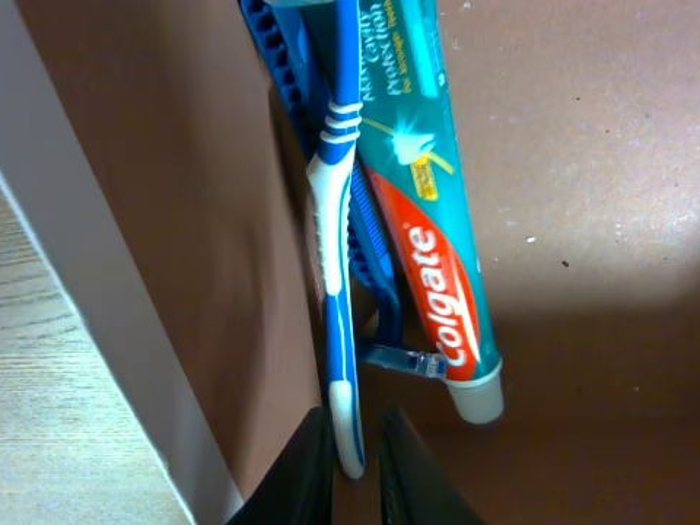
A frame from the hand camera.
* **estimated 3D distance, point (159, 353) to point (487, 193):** 10.3 centimeters
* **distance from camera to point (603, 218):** 13.8 centimeters
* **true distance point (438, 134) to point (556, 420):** 12.5 centimeters
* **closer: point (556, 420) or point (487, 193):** point (487, 193)
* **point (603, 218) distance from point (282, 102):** 9.8 centimeters
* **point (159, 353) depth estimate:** 7.1 centimeters
